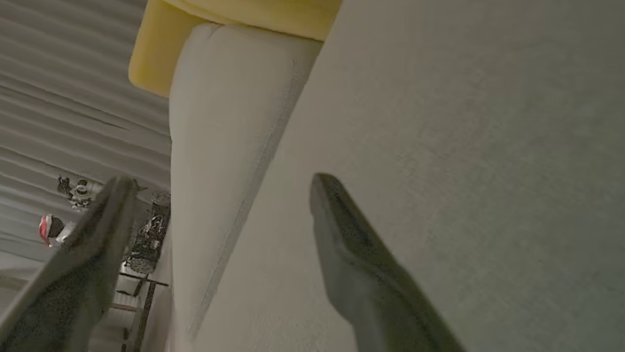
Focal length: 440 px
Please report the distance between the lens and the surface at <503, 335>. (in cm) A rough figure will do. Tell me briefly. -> The surface at <503, 335> sits 18 centimetres from the camera.
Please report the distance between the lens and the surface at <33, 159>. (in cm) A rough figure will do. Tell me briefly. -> The surface at <33, 159> sits 349 centimetres from the camera.
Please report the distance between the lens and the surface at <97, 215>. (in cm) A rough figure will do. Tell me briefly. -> The surface at <97, 215> sits 9 centimetres from the camera.
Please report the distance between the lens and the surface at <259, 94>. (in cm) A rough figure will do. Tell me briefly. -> The surface at <259, 94> sits 69 centimetres from the camera.
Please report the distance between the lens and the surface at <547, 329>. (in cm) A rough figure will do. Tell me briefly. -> The surface at <547, 329> sits 17 centimetres from the camera.
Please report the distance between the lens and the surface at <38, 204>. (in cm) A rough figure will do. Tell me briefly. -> The surface at <38, 204> sits 364 centimetres from the camera.
